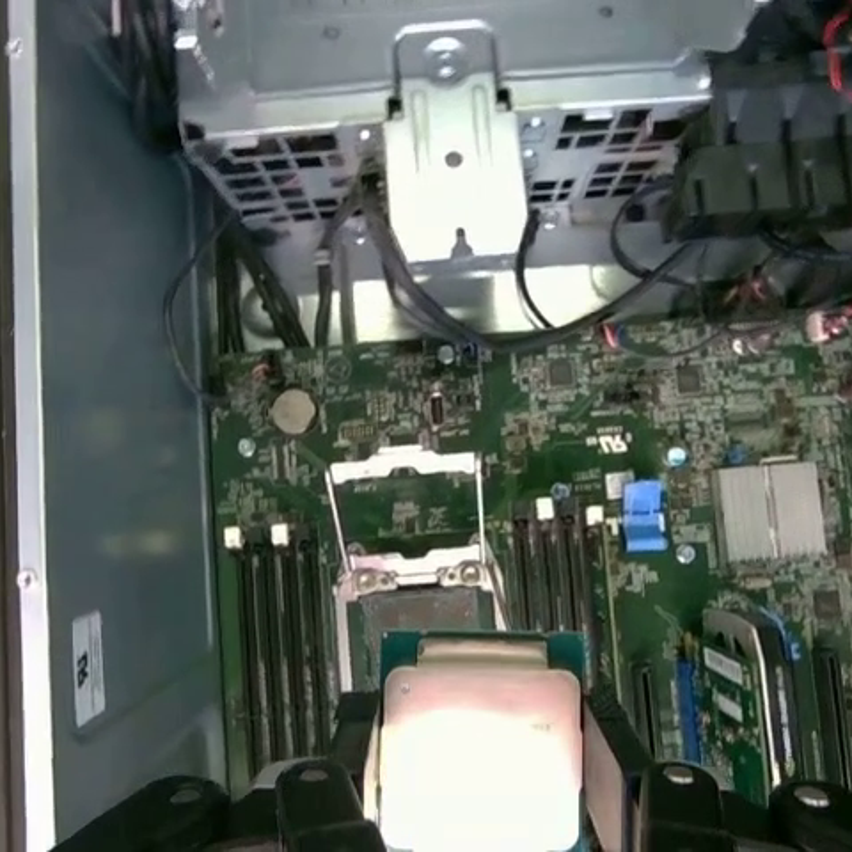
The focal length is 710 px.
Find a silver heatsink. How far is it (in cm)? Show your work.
Pixel: (769, 504)
Edge pixels: (719, 517), (821, 506)
Apparent span = sqrt((821 - 719)^2 + (517 - 506)^2) = 103 px
Actual span: about 4.6 cm
Depth = focal length * actual span / apparent span = 710 * 4.6 / 103 = 31.7 cm
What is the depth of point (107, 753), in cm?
21.2
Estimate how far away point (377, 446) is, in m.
0.322
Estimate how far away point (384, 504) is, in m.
0.319
